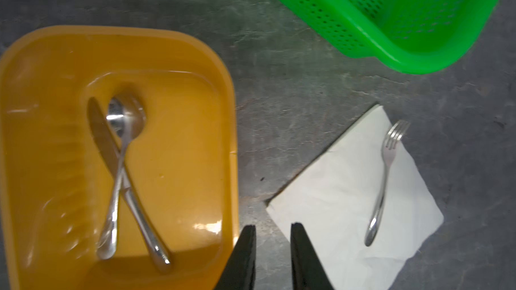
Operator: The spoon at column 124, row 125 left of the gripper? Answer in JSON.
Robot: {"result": true}
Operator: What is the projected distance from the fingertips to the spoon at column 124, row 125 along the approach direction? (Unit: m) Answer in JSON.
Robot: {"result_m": 0.11}
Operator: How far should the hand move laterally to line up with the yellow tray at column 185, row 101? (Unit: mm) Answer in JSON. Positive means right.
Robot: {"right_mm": -89}
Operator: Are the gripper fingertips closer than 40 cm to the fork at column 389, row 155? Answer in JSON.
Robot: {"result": true}
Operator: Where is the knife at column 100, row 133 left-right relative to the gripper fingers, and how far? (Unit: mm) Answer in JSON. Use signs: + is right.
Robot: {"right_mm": -171}
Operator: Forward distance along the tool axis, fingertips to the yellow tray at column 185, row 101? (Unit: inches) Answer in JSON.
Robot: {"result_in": 6}
